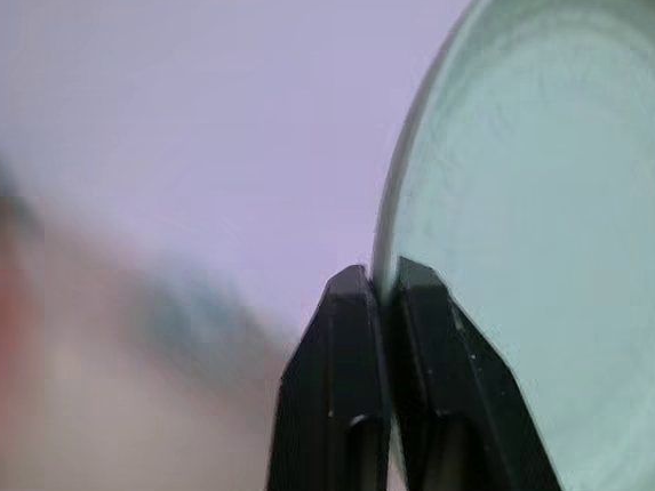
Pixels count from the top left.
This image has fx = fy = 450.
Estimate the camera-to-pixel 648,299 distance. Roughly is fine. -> 16 cm.
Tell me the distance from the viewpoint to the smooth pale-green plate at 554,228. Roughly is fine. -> 13 cm.
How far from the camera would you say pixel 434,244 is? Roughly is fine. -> 11 cm.
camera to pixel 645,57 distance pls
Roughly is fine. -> 14 cm.
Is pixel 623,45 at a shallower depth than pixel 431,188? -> No.
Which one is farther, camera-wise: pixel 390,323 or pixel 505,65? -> Pixel 505,65.
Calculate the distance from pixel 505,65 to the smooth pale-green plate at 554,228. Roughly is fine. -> 5 cm.
